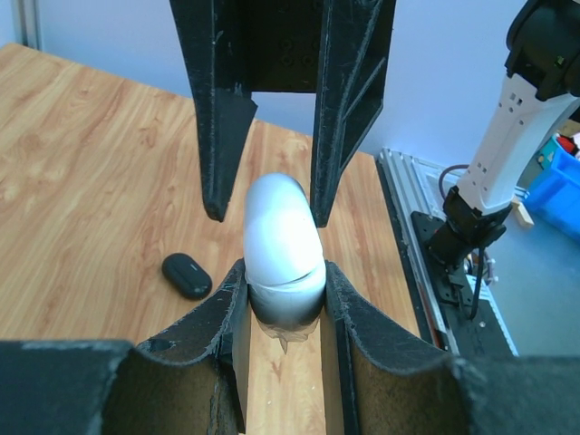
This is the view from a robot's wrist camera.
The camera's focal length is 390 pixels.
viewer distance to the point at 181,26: 13.6 cm
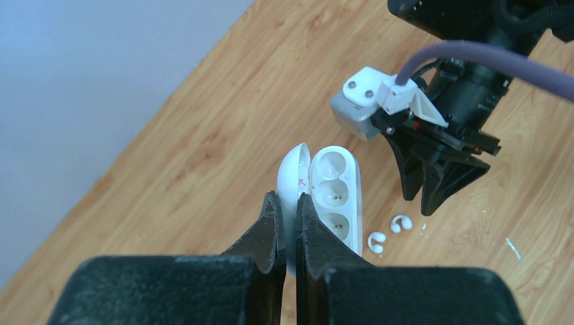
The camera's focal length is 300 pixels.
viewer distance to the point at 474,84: 22.6 cm
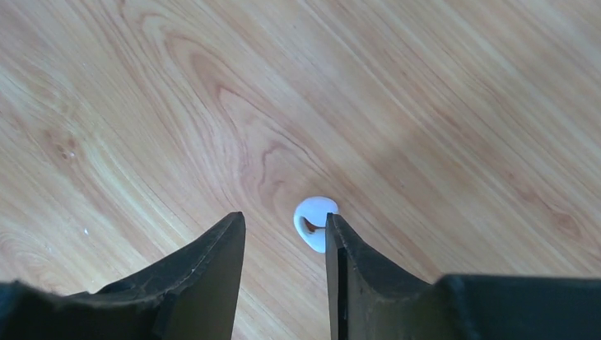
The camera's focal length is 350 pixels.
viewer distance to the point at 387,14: 15.1 cm
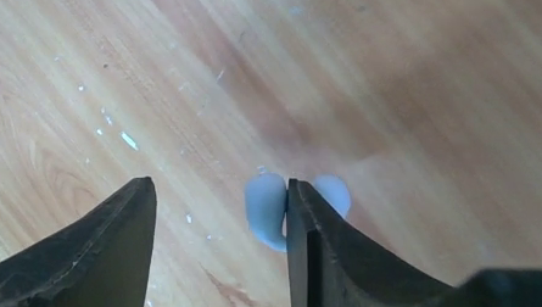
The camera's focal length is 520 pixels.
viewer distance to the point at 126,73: 18.6 cm
